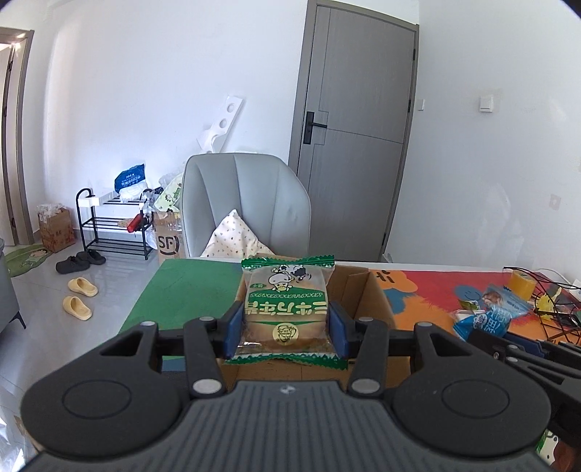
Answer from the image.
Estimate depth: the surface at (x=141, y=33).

132.1 cm.

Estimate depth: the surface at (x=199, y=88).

156.2 cm.

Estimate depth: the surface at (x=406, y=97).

165.6 cm.

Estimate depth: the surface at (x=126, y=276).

161.0 cm.

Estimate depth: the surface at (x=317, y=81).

159.7 cm.

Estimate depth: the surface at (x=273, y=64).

153.4 cm.

